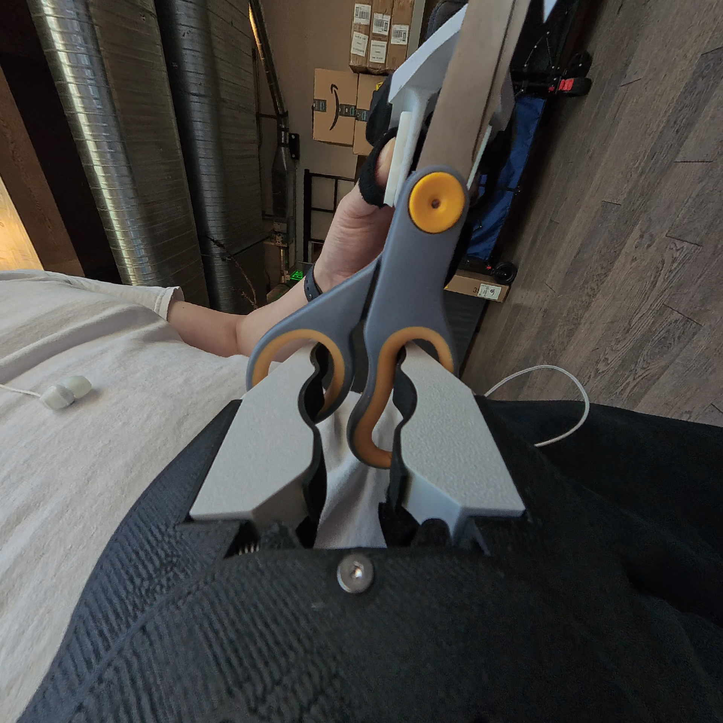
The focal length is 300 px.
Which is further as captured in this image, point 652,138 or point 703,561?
point 652,138

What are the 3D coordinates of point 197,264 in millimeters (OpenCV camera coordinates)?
(-1401, -830, 2597)

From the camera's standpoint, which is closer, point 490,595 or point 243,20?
point 490,595

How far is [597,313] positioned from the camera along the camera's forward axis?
131.1cm

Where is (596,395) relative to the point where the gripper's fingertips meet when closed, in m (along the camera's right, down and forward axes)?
(0.961, 0.151, 1.085)

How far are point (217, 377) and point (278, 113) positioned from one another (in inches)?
192.94

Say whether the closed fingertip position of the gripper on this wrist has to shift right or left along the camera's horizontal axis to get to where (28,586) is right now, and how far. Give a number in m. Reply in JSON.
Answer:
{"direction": "left", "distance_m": 0.139}

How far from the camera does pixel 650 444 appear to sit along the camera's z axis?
28.6 cm

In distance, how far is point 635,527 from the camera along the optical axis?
24.3cm

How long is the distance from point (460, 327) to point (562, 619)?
306.5cm

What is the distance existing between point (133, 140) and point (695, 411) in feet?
9.580

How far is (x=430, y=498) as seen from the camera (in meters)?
0.067

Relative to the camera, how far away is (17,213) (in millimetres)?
1595

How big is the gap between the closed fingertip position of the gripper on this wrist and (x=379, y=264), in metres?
0.049

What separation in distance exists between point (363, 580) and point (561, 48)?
2734mm

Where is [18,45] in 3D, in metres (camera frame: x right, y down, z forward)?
(-1.938, -1.783, 1.713)

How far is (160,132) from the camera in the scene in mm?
2003

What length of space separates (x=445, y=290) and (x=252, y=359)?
2.800 m

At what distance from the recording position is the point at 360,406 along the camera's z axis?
0.118 meters

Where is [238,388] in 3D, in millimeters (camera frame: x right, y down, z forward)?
(-99, 21, 243)

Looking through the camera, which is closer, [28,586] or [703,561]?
[28,586]

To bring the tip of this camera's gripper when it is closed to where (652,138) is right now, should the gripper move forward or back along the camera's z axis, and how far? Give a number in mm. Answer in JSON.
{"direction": "forward", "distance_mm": 1032}

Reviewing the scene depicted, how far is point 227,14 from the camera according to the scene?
2358mm

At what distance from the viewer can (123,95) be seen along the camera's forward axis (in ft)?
5.678

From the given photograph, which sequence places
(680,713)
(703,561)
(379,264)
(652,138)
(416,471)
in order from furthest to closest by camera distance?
(652,138) → (703,561) → (379,264) → (416,471) → (680,713)

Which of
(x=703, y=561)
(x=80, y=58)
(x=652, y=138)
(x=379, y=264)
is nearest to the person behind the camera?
(x=379, y=264)

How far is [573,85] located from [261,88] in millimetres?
3796
